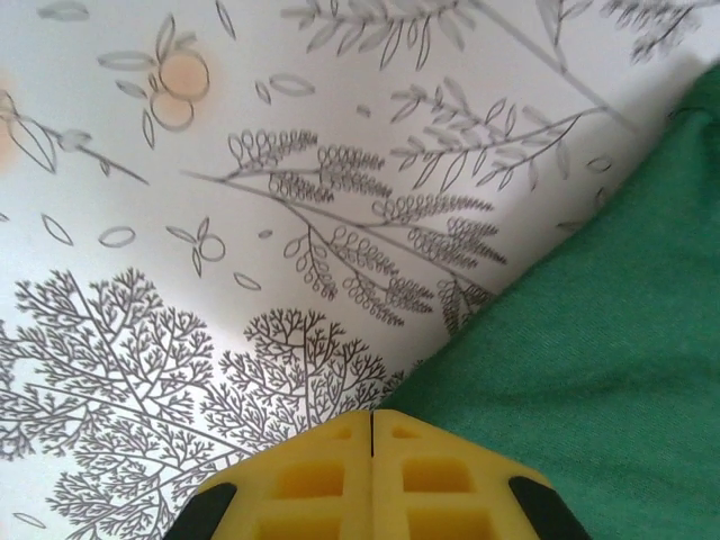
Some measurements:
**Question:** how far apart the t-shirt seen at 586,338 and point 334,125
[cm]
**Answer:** ~7.3 cm

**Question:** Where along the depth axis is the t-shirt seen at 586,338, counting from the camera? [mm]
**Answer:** ~97 mm

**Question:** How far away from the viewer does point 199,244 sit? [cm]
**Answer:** ~9.9 cm

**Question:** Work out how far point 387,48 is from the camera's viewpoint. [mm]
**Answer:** ~95 mm

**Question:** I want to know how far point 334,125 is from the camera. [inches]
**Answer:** ~3.8 in

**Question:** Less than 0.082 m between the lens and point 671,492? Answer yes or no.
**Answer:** no

